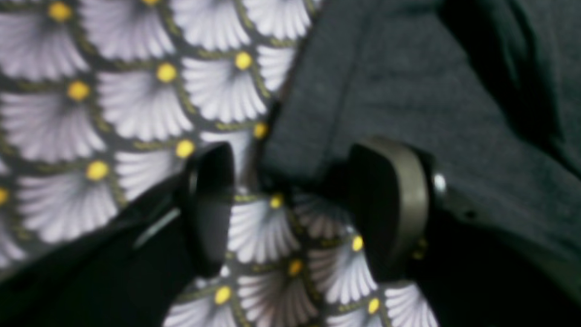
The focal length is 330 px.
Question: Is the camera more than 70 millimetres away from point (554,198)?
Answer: Yes

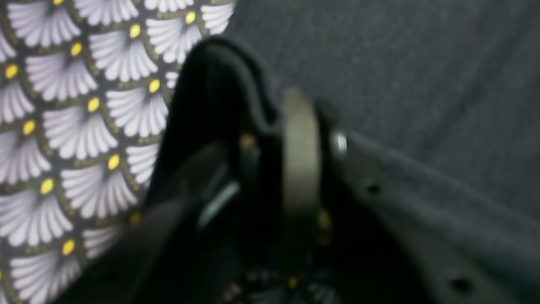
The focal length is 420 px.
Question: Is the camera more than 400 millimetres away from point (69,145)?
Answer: No

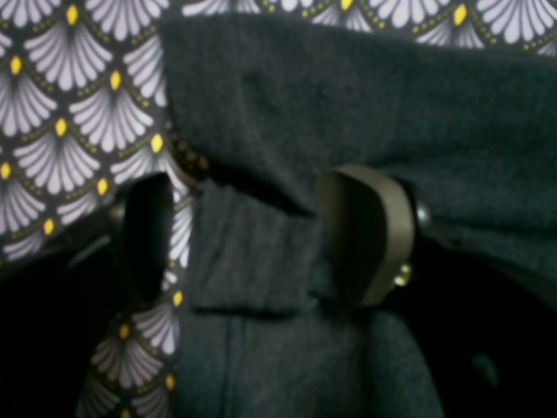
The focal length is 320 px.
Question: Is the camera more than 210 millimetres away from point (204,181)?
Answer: No

